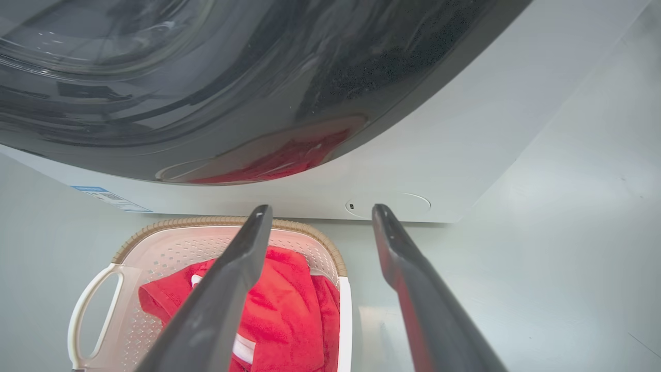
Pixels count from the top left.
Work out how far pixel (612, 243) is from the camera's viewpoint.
The depth is 0.32 m.

